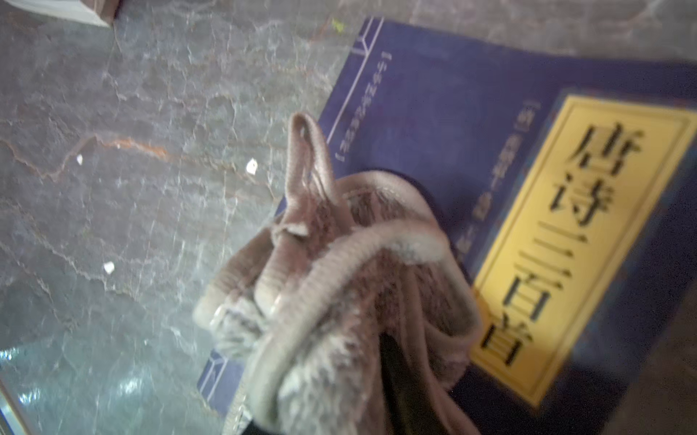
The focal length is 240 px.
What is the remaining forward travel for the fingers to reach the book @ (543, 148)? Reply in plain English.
Projected onto the approach axis, the distance from the fingertips to the book @ (543, 148) comes to 2.6 cm.
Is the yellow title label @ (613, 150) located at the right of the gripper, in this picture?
Yes
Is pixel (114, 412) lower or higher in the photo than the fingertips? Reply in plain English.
In the photo, pixel (114, 412) appears lower than the fingertips.
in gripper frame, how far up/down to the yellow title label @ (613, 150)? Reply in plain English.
For the arm to point straight at the yellow title label @ (613, 150), its up/down shift in the tool frame is 7.0 cm up.
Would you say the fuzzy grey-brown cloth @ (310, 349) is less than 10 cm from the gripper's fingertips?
Yes
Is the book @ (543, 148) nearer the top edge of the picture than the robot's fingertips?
Yes.
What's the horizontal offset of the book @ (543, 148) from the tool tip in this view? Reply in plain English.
The TCP must translate sideways to align with the book @ (543, 148), by 7.0 cm to the right.
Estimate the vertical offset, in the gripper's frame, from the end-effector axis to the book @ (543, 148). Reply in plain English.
The up/down move of the end effector in its own frame that lines it up with the book @ (543, 148) is 6.9 cm up.
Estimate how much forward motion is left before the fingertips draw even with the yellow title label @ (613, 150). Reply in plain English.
Along where the gripper points, the separation between its tips and the yellow title label @ (613, 150) is 1.8 cm.
